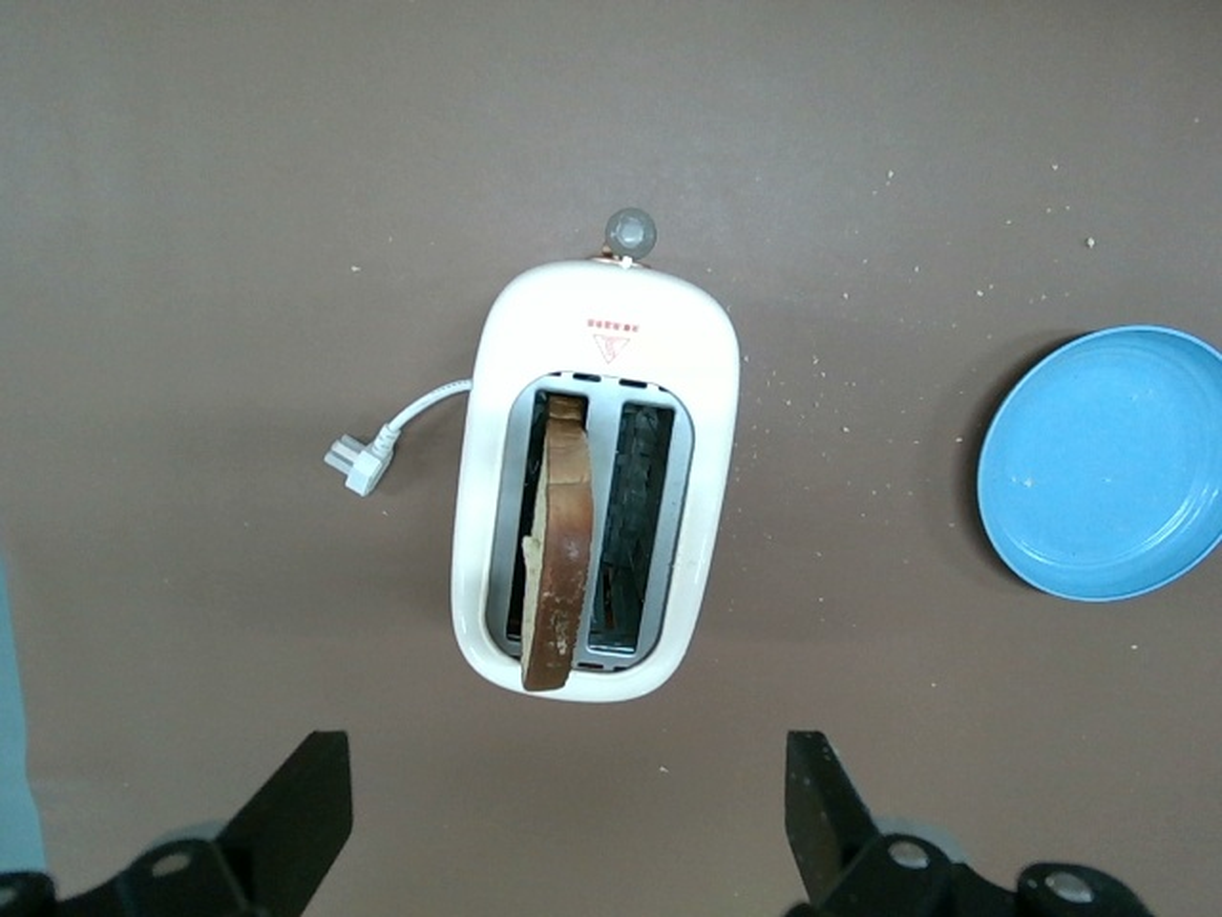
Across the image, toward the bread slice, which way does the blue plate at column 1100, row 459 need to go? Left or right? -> left
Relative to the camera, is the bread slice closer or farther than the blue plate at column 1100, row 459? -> closer
